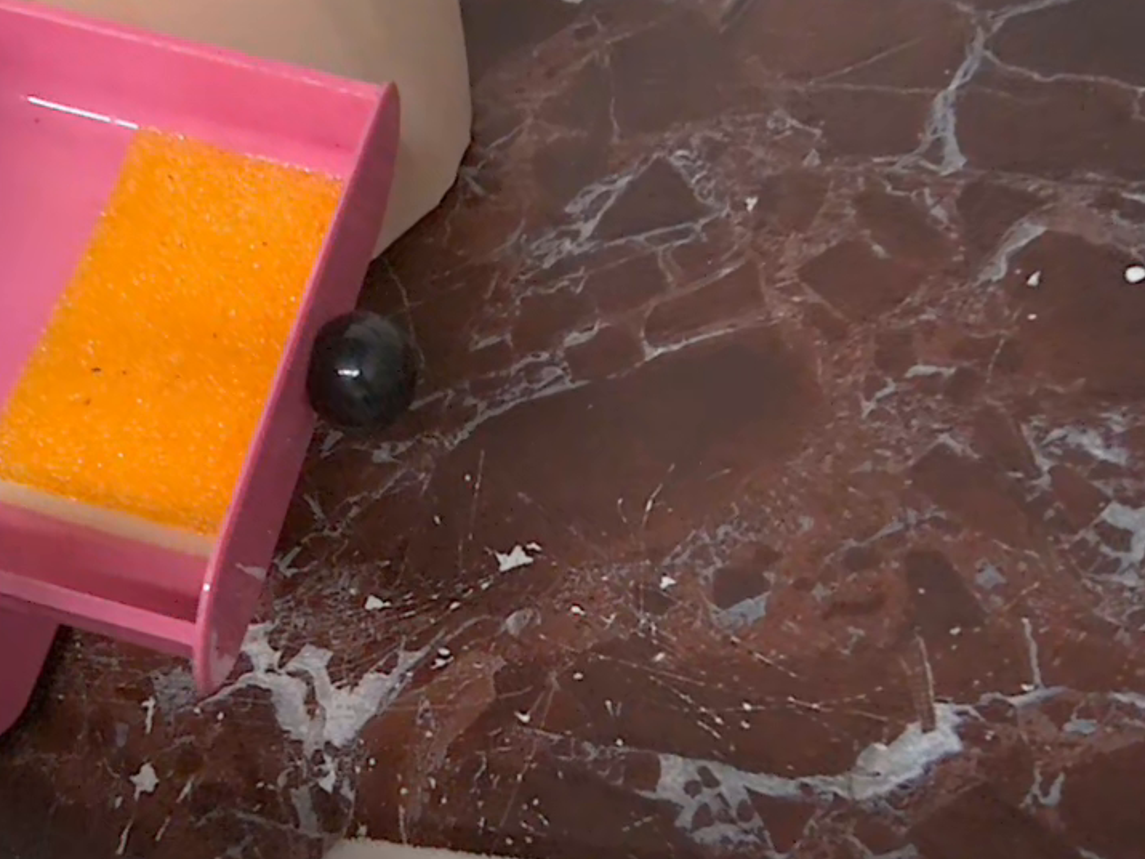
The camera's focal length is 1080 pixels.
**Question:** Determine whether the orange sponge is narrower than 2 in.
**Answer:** no

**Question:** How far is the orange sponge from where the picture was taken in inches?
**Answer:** 10.9

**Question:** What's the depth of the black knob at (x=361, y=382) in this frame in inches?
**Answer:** 11.0

